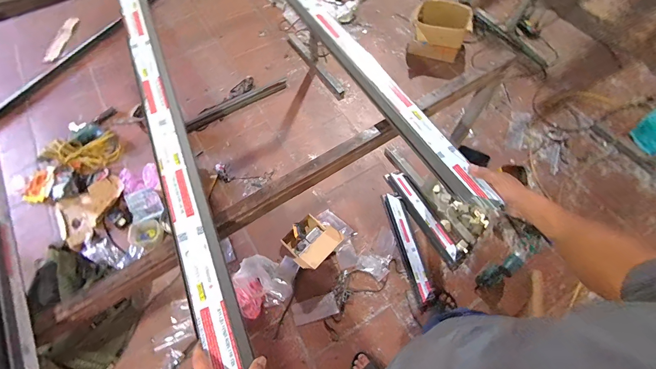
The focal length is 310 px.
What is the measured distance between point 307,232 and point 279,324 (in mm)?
424

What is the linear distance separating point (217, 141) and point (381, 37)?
4.225 ft

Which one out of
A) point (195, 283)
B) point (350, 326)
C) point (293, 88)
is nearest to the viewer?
point (195, 283)

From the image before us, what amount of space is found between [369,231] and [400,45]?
135.1 cm

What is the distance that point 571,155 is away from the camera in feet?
5.718

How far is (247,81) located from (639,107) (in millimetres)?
2369

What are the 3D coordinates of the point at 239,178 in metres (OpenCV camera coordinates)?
(-0.471, -0.033, 1.671)

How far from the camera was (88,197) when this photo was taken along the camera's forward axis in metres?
1.614

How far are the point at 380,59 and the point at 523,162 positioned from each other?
108.3cm

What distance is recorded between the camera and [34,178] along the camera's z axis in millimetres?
1657

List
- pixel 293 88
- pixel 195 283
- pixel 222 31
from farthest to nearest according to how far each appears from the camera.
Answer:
pixel 222 31, pixel 293 88, pixel 195 283

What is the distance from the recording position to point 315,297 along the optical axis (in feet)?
4.551

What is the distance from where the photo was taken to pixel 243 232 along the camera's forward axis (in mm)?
1522

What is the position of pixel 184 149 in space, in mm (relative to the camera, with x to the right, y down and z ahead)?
(-324, -78, 708)

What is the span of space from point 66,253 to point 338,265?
1.161 m

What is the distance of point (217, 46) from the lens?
2185 mm

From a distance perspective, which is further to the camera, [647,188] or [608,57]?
[608,57]

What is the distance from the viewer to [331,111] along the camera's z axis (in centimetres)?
191.7

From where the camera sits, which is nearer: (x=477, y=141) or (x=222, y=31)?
(x=477, y=141)

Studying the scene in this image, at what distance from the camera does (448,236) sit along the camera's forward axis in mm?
1478

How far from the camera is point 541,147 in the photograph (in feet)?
5.729

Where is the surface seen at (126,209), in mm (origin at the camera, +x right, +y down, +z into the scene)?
(-1020, 126, 1590)
